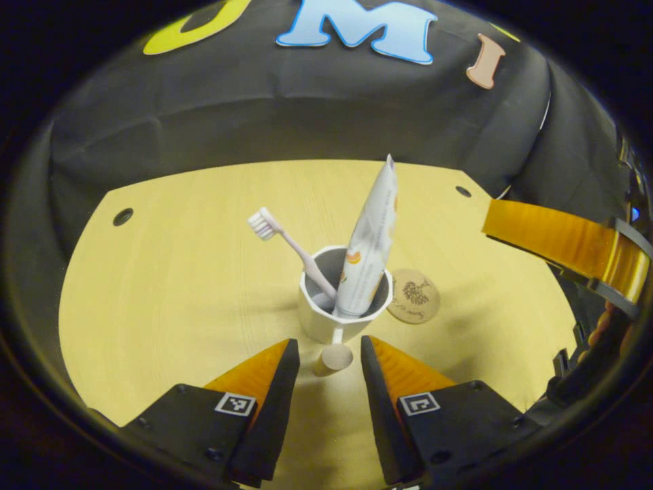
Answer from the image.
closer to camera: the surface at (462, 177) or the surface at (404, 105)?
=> The surface at (404, 105)
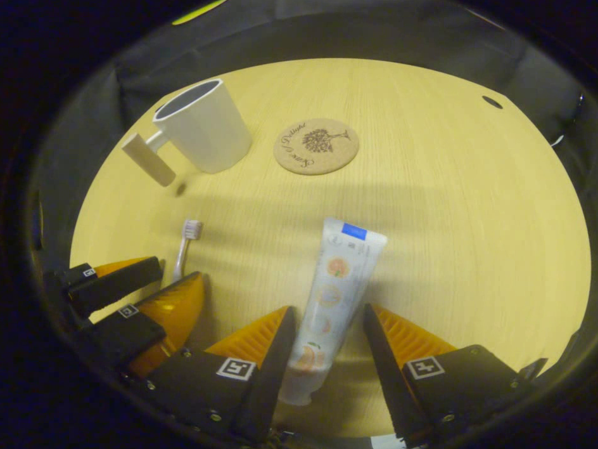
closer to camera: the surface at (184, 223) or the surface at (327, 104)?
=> The surface at (184, 223)
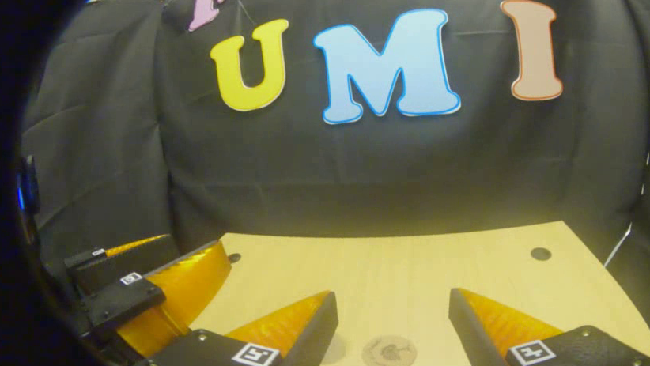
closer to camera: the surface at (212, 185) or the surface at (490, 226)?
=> The surface at (490, 226)
